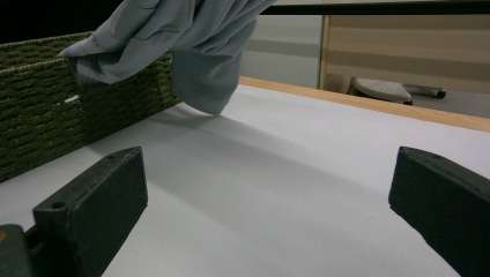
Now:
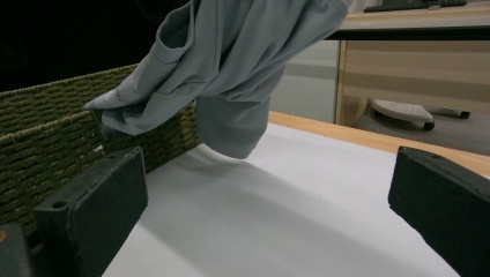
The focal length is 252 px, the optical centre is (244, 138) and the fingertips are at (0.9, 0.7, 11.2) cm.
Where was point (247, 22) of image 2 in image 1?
out of view
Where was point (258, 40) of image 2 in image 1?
out of view
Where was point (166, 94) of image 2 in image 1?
[143, 40]
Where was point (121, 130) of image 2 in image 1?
[98, 79]
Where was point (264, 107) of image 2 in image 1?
[235, 62]
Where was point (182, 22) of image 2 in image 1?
out of view
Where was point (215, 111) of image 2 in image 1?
[190, 67]
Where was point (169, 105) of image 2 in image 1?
[145, 52]
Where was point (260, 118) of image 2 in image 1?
[232, 73]
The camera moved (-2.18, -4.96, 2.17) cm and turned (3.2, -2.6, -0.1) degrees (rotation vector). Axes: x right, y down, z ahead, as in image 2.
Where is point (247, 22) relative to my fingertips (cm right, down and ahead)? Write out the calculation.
Match in image 1: out of view, so can't triangulate
Estimated depth ≈ 19.2 cm
Right of the camera = (x − centre x) × depth / focal length = (247 − 244) × 19.2 / 252 = 0.2 cm
Down from the camera = (y − centre y) × depth / focal length = (22 − 138) × 19.2 / 252 = -8.8 cm
Offset = (right, down, depth) − fingertips = (0.2, -8.8, 19.2) − (0.9, 0.7, 11.2) = (-0.7, -9.5, 8.0) cm
Would closing now pinch that exact spot? no
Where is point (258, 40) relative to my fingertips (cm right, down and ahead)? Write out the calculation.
Match in image 1: out of view, so can't triangulate
Estimated depth ≈ 19.7 cm
Right of the camera = (x − centre x) × depth / focal length = (258 − 244) × 19.7 / 252 = 1.1 cm
Down from the camera = (y − centre y) × depth / focal length = (40 − 138) × 19.7 / 252 = -7.7 cm
Offset = (right, down, depth) − fingertips = (1.1, -7.7, 19.7) − (0.9, 0.7, 11.2) = (0.2, -8.4, 8.5) cm
Would closing now pinch that exact spot? no
